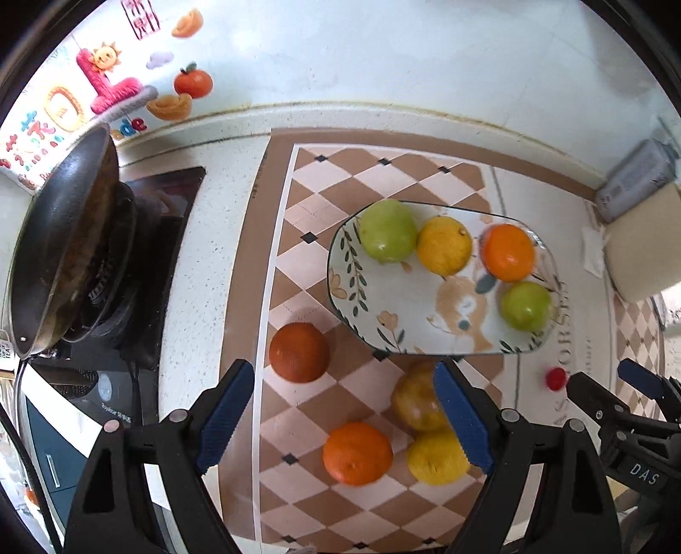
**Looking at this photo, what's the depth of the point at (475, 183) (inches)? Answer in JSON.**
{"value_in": 12.0}

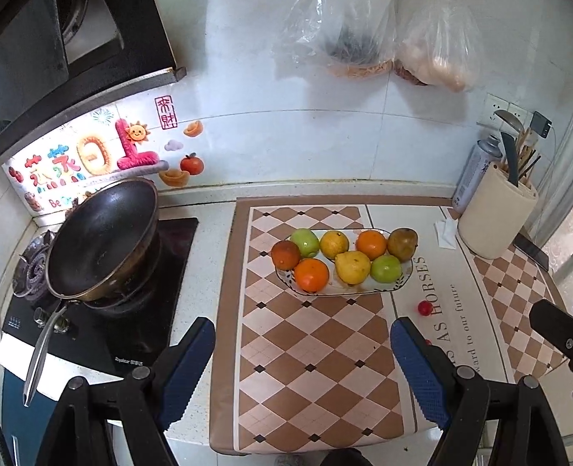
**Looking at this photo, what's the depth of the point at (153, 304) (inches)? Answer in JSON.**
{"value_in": 18.1}

